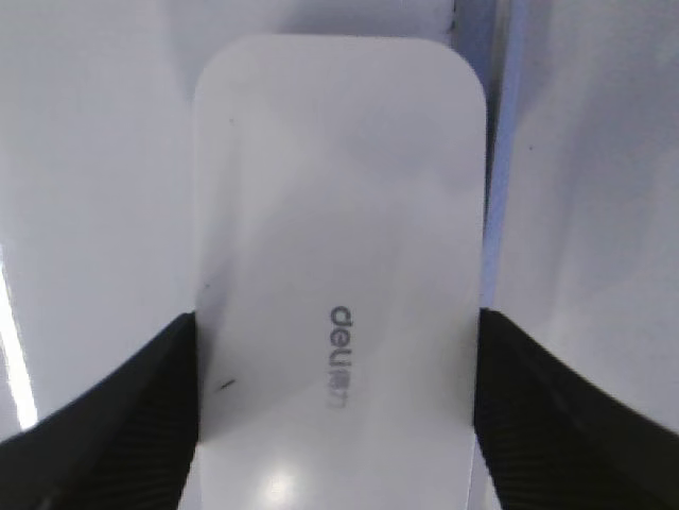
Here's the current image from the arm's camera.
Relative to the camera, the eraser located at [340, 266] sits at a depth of 4.2 in.
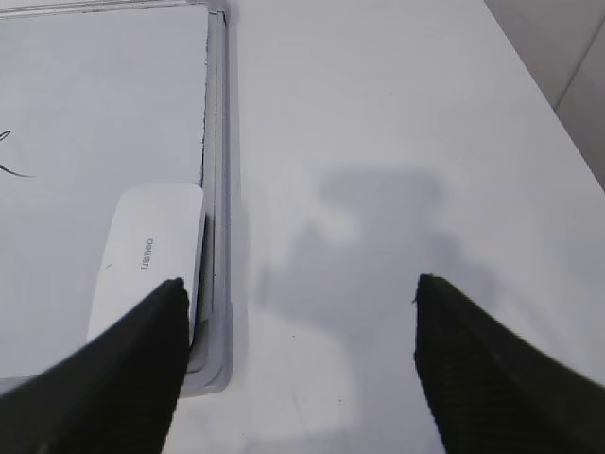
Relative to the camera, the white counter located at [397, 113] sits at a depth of 17.3 in.
